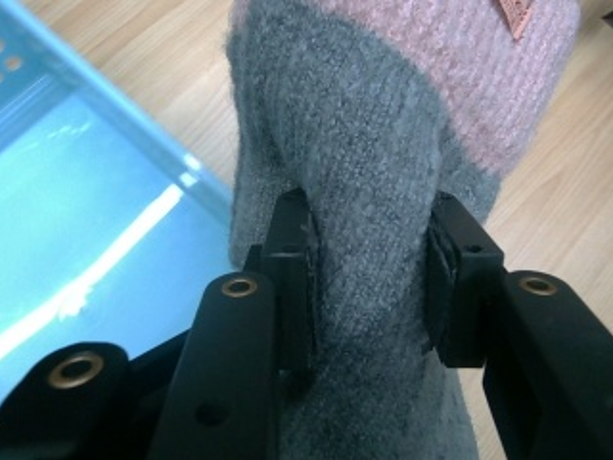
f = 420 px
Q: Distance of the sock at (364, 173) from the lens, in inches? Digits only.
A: 3.5
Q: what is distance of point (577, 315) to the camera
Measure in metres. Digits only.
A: 0.065
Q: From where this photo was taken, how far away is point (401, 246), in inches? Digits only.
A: 3.5
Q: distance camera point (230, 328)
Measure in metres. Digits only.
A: 0.066
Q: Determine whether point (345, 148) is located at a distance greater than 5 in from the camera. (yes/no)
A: No
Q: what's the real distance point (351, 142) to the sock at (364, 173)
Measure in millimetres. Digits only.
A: 7
